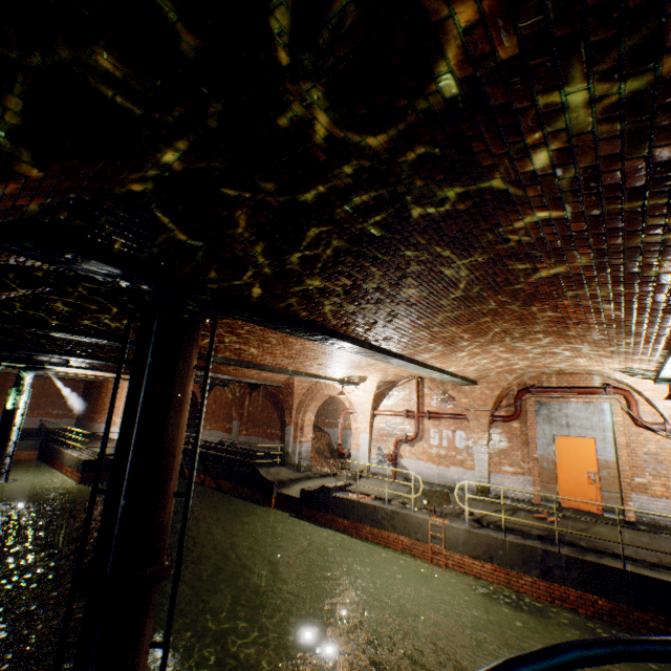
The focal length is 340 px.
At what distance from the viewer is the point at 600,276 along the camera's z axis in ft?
11.7

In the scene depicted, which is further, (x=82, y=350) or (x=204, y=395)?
(x=82, y=350)

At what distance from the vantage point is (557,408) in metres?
10.9

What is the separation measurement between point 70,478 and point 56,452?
3957 millimetres

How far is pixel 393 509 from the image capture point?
37.6ft

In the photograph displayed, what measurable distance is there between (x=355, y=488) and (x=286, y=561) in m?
4.31

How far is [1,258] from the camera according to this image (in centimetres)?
368

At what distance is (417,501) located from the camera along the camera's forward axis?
11.8 meters

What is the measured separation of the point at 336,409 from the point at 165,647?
18.0 m

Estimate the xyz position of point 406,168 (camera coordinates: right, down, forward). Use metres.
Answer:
(0.51, -1.21, 2.42)

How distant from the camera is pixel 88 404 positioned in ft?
84.9

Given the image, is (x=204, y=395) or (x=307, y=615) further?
(x=307, y=615)

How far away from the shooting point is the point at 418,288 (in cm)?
462

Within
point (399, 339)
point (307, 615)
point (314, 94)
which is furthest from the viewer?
point (307, 615)

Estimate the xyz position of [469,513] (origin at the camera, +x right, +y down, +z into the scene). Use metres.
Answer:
(4.20, 5.58, 10.54)

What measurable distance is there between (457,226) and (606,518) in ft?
36.5

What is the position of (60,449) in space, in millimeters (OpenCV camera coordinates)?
(-16522, 6829, 20141)

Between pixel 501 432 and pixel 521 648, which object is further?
pixel 501 432

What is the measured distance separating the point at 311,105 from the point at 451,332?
17.6 ft

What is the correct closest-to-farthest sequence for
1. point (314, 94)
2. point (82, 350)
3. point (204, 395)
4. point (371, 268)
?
point (314, 94) < point (371, 268) < point (204, 395) < point (82, 350)

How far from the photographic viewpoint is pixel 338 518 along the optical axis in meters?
12.7

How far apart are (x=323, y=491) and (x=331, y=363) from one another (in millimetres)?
5528

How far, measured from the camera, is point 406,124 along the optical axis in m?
2.04
